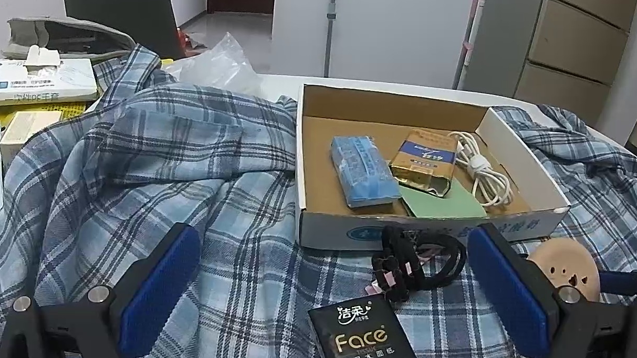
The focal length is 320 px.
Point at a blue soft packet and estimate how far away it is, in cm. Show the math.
Pixel: (365, 176)
Endpoints: (339, 177), (386, 162)
Size in pixels = sqrt((386 - 339)**2 + (177 - 162)**2) = 49 px
Actual size ~ 4.0 cm
Distance = focal length * actual size / size in pixels = 320 * 4.0 / 49 = 26.1 cm
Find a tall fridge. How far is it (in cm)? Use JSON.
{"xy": [555, 24], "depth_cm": 87.4}
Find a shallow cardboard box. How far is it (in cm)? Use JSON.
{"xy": [327, 112], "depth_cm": 35.4}
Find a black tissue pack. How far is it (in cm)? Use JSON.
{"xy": [368, 354], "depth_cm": 13.5}
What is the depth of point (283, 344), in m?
0.14
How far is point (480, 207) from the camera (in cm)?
25.2
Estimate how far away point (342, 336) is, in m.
0.14
